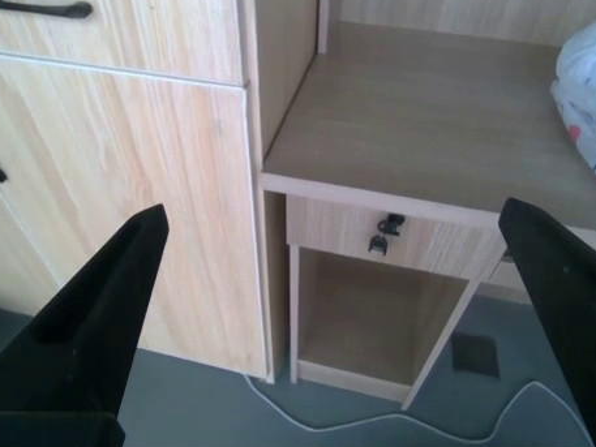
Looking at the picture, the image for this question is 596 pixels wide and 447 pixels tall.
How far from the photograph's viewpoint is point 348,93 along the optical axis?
63.0 centimetres

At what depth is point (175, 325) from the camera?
0.848 metres

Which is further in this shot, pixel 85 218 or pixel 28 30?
pixel 85 218

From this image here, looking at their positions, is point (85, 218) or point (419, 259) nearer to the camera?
point (419, 259)

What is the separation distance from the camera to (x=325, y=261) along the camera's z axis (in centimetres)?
107.8

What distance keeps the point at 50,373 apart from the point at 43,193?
2.173ft

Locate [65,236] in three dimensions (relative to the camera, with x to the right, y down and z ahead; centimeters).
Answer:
(-38.7, 2.3, 71.1)

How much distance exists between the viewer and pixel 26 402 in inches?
2.73

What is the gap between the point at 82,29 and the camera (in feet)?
1.418

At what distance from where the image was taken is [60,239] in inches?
28.42

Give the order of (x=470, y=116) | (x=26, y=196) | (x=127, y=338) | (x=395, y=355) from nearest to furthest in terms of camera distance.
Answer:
(x=127, y=338) < (x=470, y=116) < (x=26, y=196) < (x=395, y=355)

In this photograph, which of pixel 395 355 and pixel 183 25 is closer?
pixel 183 25

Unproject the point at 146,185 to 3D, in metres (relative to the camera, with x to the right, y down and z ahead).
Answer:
(-0.202, -0.049, 0.574)

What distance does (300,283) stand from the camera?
0.728m

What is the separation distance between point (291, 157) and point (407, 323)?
602mm

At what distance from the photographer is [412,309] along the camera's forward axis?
3.286 feet

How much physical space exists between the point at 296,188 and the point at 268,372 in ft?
1.779

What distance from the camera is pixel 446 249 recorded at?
0.547m

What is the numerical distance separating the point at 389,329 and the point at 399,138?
54.5 centimetres

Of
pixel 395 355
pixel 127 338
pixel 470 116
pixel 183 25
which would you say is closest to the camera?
pixel 127 338

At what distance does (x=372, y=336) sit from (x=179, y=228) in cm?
53.9

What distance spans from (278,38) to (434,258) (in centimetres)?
33.4

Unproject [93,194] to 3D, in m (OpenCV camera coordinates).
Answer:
(-0.294, -0.040, 0.616)
